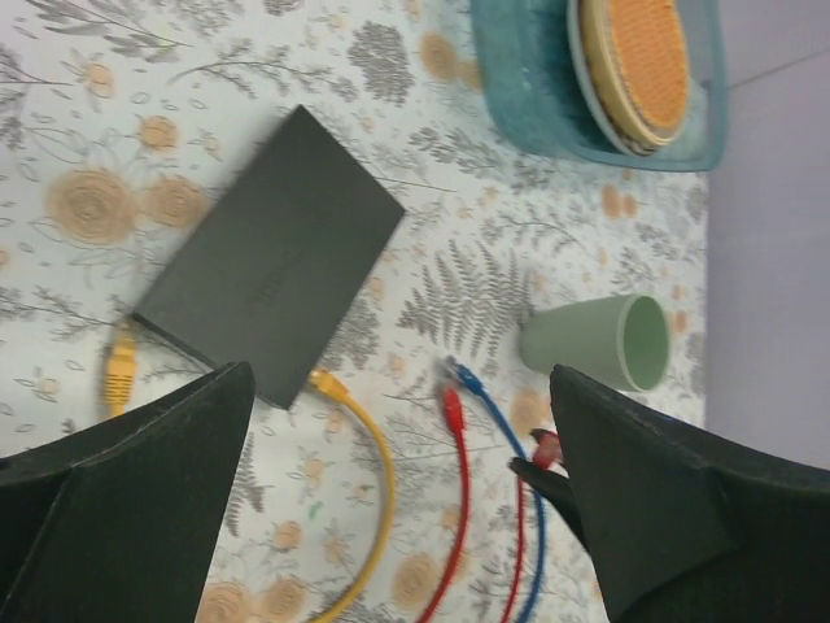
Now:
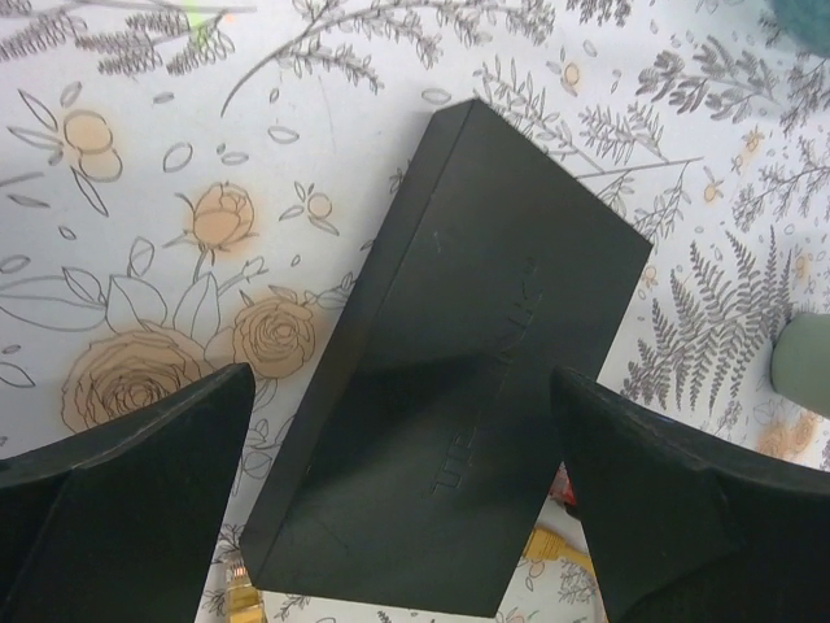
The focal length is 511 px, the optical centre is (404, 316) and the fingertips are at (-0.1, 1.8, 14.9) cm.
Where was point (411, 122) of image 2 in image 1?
[269, 119]
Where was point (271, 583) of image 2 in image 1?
[148, 316]
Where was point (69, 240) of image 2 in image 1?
[77, 118]
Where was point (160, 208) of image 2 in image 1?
[126, 118]
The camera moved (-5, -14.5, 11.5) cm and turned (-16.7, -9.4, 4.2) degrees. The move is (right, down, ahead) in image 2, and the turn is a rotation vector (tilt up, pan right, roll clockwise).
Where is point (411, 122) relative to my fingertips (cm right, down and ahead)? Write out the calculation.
In image 1: (269, 119)
Lens distortion: small
Without the rotation = (269, 119) rotated by (16.7, 9.4, -4.2) degrees = (319, -59)
Shift in y = -59 - 122 = -181 px
Pixels from centre = -59 - 316 = -375 px
Depth = (focal length · move down - pixels from centre · move ahead) / shift = (511 · (-14.5) - (-375) · 11.5) / (-181) = (-7409.5 - (-4312.5)) / (-181) = -3097 / (-181) = 17.1 cm
Right of the camera = (x - centre x) · depth / focal length = (411 - 404) · 17.1 / 511 = 0.2 cm
Down from the camera = (y - centre y) · depth / focal length = (122 - 316) · 17.1 / 511 = -6.5 cm
Offset = (right, down, depth) - fingertips = (0.2, -6.5, 17.1) - (-0.1, 1.8, 14.9) = (0.3, -8.3, 2.2) cm
Would the fingertips close on that exact spot? no
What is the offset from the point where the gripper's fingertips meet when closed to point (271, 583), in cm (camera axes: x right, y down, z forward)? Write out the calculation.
In image 1: (148, 316)
Lens distortion: small
Without the rotation = (148, 316) rotated by (16.7, 9.4, -4.2) degrees = (234, 183)
Shift in y = 183 - 583 = -400 px
Pixels from centre = 183 - 316 = -133 px
Depth = (focal length · move down - pixels from centre · move ahead) / shift = (511 · (-14.5) - (-133) · 11.5) / (-400) = (-7409.5 - (-1529.5)) / (-400) = -5880 / (-400) = 14.7 cm
Right of the camera = (x - centre x) · depth / focal length = (271 - 404) · 14.7 / 511 = -3.8 cm
Down from the camera = (y - centre y) · depth / focal length = (583 - 316) · 14.7 / 511 = 7.7 cm
Offset = (right, down, depth) - fingertips = (-3.8, 7.7, 14.7) - (-0.1, 1.8, 14.9) = (-3.7, 5.9, -0.2) cm
Would the fingertips close on that exact spot? no
